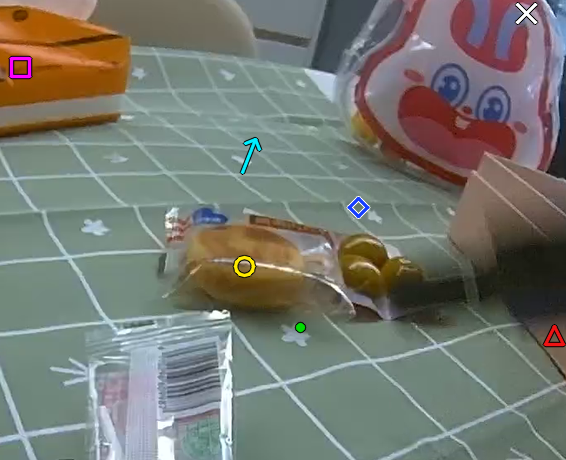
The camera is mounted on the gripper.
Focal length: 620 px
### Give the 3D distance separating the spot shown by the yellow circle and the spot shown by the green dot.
About 1.4 inches

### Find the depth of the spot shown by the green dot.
About 10.5 inches

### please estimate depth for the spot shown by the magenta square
About 14.4 inches

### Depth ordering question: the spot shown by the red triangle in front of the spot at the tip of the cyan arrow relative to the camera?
Yes

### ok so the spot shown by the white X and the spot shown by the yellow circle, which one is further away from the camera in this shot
The spot shown by the white X

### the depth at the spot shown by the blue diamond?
About 16.7 inches

